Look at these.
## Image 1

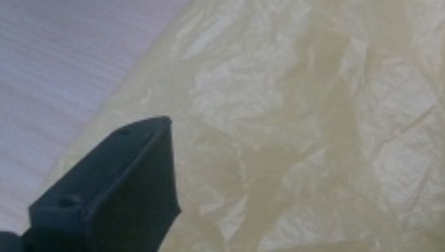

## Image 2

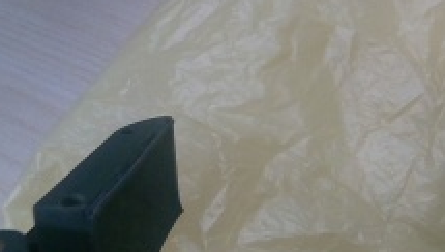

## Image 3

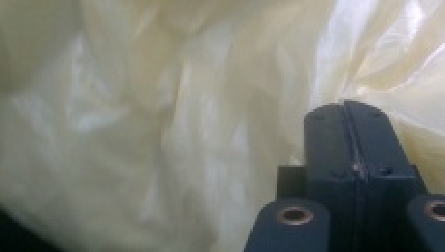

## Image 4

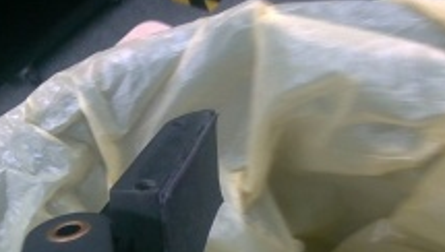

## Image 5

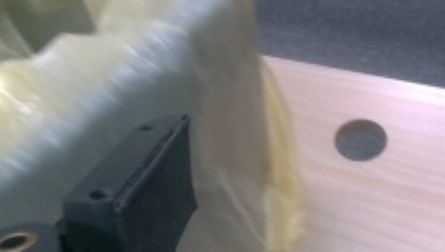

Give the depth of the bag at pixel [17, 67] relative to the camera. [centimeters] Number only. 21.7
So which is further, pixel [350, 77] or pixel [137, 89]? pixel [350, 77]
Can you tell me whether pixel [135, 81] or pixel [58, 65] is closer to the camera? pixel [135, 81]
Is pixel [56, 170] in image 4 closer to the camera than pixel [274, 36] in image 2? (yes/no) No
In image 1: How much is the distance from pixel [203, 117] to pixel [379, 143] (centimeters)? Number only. 5.6
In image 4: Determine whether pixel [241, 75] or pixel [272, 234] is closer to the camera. pixel [241, 75]
